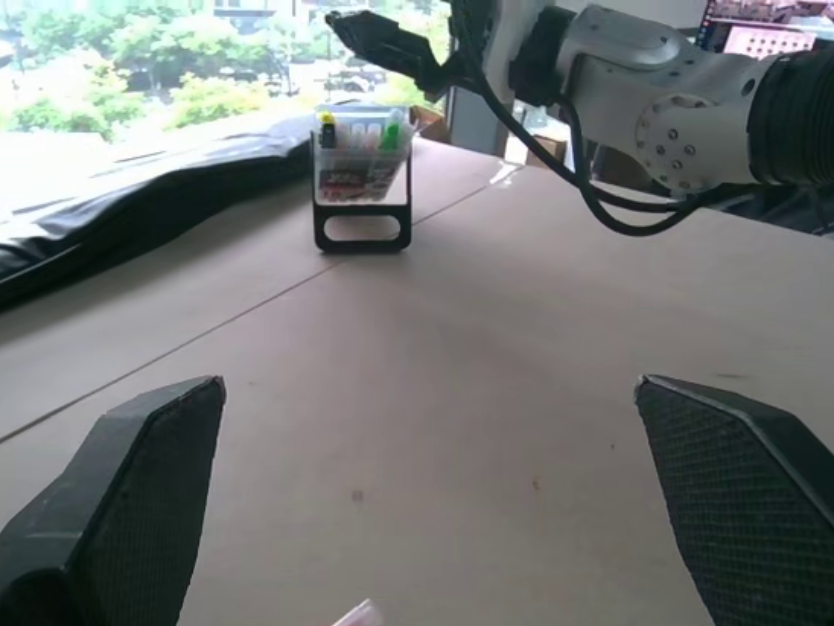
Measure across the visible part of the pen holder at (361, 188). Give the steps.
Real span ≈ 7.7 cm
Opposite edges: (361, 150), (361, 253)
Apparent span = 253 − 150 = 103 px
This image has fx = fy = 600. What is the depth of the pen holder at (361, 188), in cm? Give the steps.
Distance = focal length × real span ÷ apparent span = 600 × 7.7 ÷ 103 = 44.9 cm
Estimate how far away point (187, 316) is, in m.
0.391
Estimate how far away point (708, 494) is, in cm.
8.1
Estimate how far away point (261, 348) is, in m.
0.361
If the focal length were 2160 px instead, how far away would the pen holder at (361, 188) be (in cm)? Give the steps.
Distance = focal length × real span ÷ apparent span = 2160 × 7.7 ÷ 103 = 161.5 cm
